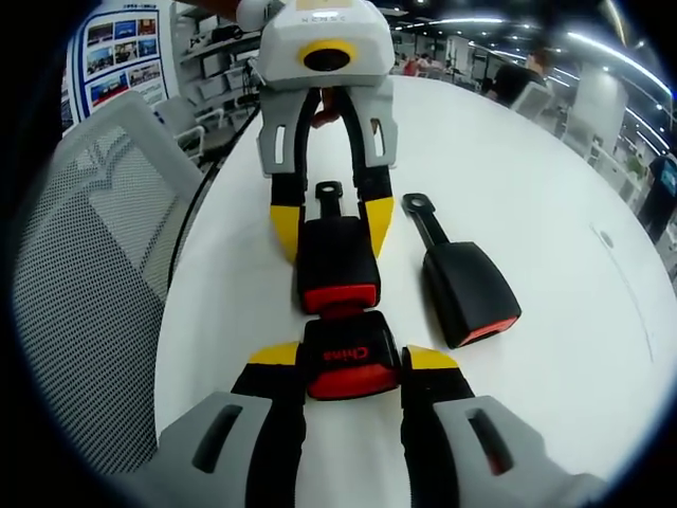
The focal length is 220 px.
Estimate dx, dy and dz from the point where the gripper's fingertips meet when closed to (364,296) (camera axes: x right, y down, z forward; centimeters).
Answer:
(0.8, -3.5, 0.5)

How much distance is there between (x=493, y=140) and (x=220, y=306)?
55.4cm

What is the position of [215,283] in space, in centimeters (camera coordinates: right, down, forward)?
(-10.7, 2.6, 16.2)

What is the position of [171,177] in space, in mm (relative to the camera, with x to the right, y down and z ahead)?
(-219, -94, 210)

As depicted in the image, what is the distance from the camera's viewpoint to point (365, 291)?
0.128 meters

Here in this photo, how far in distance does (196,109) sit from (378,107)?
263.4 cm

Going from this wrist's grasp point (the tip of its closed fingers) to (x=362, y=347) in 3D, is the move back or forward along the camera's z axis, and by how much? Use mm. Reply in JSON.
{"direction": "back", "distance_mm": 19}

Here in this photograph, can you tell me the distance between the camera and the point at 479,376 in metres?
0.107

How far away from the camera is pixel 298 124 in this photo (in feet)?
0.409

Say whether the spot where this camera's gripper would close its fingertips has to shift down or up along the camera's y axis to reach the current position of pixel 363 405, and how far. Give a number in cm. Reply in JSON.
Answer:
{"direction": "down", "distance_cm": 2.5}

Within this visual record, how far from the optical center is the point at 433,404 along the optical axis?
0.055m

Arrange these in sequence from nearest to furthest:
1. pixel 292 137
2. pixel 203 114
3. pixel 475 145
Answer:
pixel 292 137 → pixel 475 145 → pixel 203 114

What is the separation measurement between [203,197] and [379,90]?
24.8cm

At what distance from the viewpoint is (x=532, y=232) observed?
18.6 cm

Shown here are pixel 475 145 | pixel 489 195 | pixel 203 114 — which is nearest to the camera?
pixel 489 195

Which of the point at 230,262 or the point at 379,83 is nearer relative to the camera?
the point at 379,83

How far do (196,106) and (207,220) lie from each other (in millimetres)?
2569

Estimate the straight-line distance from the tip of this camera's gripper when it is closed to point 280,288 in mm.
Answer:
70

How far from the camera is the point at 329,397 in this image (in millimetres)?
98

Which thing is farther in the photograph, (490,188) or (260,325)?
(490,188)

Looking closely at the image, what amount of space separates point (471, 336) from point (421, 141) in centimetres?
32.6

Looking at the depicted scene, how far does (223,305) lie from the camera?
14.9cm

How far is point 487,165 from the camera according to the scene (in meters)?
0.280

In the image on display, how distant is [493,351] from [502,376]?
0.065 feet

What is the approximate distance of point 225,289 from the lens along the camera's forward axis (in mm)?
158

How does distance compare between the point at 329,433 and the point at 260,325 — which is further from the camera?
the point at 260,325

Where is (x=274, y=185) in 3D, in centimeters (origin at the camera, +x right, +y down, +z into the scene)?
(-4.8, -4.5, 14.3)
